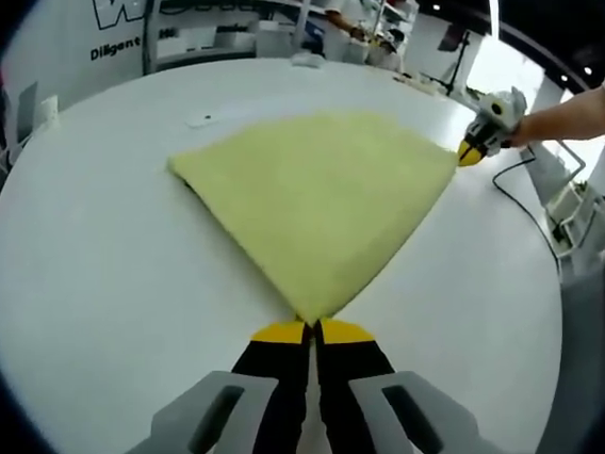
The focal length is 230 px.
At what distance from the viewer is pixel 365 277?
0.154m

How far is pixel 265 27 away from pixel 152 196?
7.660ft

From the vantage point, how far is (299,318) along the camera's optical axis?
0.127 meters

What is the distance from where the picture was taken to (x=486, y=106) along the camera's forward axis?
10.06 inches

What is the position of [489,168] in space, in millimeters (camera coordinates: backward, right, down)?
(-381, 433, -131)

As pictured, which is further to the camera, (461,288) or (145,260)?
(461,288)

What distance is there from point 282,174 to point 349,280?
115mm

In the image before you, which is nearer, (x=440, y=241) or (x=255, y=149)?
(x=440, y=241)

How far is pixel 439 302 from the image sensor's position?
148mm

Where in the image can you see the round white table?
(100,281)

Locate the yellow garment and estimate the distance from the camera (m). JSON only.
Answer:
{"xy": [319, 201], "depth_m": 0.189}

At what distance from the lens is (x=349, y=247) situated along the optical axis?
0.541 feet

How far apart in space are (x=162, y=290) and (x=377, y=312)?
0.472ft

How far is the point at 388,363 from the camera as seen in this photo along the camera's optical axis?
0.066 meters

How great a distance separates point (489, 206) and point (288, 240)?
12.68 inches

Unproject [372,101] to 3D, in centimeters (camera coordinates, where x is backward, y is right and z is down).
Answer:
(-49.4, 17.4, -31.8)

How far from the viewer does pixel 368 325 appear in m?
0.132

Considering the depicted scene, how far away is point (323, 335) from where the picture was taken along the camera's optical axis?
89 mm

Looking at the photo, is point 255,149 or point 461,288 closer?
point 461,288
